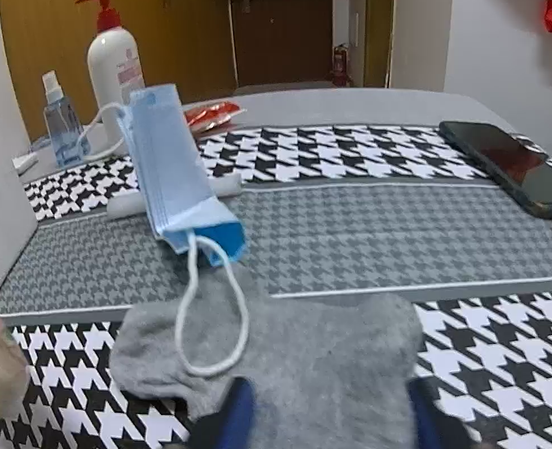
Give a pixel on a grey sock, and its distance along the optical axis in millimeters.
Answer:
(328, 380), 112 millimeters

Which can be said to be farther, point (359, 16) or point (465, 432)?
point (359, 16)

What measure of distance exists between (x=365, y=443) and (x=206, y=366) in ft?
0.22

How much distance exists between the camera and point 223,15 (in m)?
2.97

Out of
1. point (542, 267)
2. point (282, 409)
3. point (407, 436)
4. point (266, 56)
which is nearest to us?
point (407, 436)

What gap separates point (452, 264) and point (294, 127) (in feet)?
0.76

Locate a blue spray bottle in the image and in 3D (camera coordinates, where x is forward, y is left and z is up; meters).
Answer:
(59, 126), at (0.369, 0.278, 0.138)

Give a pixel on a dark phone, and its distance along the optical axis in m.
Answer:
(514, 166), 0.240 m

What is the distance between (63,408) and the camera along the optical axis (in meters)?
0.13

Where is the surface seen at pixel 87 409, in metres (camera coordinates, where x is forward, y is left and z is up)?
(0.126, 0.091, -0.078)

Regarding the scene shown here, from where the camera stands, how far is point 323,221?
21.3cm

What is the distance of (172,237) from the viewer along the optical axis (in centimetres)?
18.5

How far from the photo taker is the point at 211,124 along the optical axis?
1.178 feet

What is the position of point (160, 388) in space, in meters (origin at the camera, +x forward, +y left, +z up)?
(0.125, 0.049, -0.064)

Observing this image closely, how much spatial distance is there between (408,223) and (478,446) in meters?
0.16

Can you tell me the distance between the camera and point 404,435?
90mm

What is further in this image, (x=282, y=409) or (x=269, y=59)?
(x=269, y=59)

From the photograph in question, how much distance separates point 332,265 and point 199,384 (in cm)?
9.3

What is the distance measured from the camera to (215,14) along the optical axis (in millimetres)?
2713

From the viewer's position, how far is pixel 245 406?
0.320 feet
